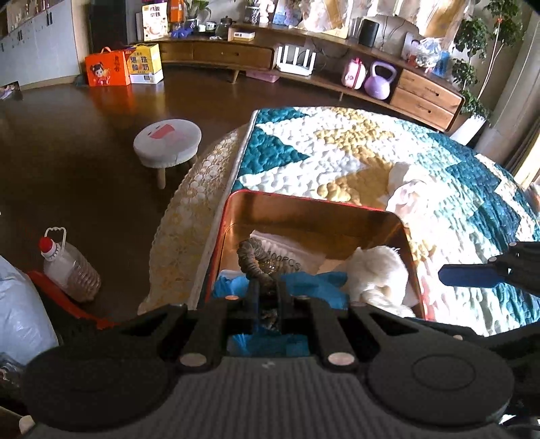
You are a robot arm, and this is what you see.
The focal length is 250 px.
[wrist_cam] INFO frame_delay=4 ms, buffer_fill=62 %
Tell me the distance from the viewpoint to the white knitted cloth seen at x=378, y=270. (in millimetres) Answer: 183 millimetres
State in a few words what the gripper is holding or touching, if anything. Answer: Apparently a dark, twisted item
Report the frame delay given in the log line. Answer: 4 ms
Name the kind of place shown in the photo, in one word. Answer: Room
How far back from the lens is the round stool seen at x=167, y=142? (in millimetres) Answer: 873 millimetres
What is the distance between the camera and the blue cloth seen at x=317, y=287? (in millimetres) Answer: 195 millimetres
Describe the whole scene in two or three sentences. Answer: A black gripper reaches over a red-rimmed box holding blue and white crumpled items, set on a bed with a blue, white and tan patterned cover. A small round stool and a bottle with a red cap stand on the dark floor to the left. Along the back are low wooden drawers and a shelf with various items, with green plants nearby.
